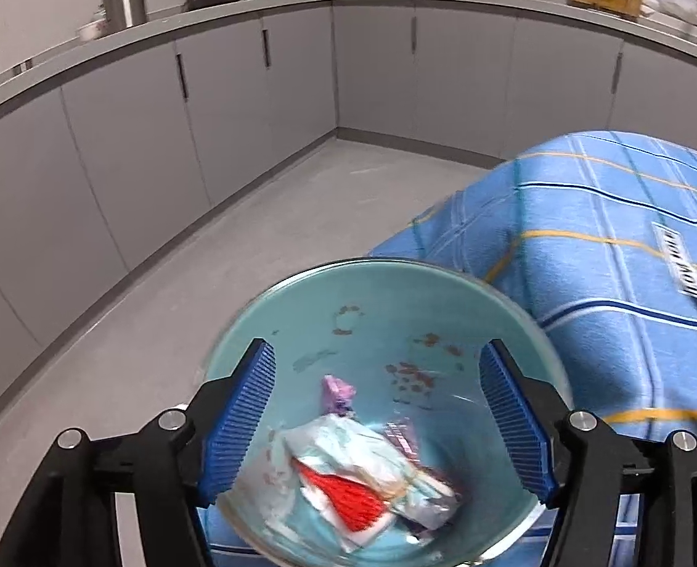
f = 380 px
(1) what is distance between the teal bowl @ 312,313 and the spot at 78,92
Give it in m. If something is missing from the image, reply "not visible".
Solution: Roughly 0.940 metres.
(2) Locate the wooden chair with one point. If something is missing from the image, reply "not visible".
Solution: not visible
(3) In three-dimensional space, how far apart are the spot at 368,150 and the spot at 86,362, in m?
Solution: Roughly 1.510 metres.
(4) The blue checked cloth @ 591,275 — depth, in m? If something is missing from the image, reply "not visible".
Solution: Roughly 0.228 metres.
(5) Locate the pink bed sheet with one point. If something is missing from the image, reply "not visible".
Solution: not visible
